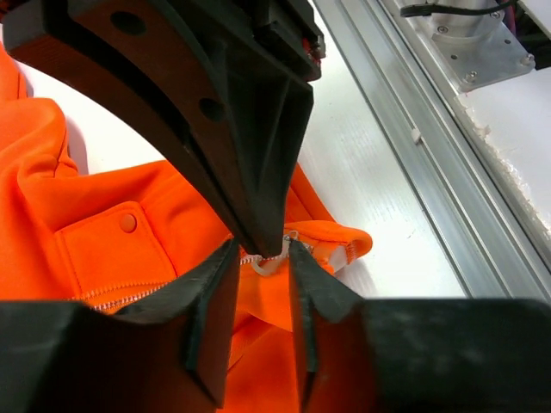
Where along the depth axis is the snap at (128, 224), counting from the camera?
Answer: 27.2 centimeters
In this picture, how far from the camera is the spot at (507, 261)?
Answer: 28.0 centimeters
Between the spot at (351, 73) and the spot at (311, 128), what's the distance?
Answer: 8.3 centimeters
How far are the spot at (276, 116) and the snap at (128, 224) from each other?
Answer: 19.4 centimeters
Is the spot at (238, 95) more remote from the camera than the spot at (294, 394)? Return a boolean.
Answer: false
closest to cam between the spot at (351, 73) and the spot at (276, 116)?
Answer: the spot at (276, 116)
